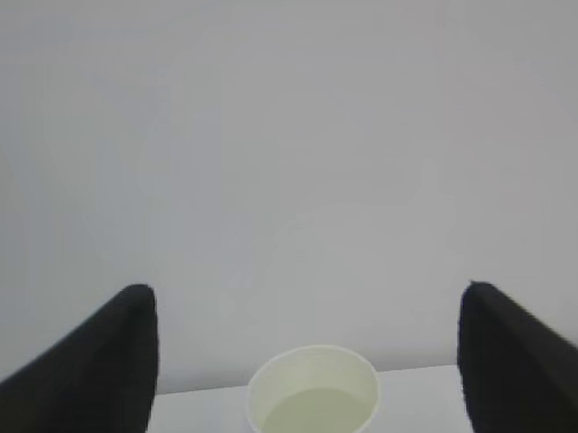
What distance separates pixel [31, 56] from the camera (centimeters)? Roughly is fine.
41

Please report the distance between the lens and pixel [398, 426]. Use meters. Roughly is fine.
0.48

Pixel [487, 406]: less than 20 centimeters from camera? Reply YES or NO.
YES.

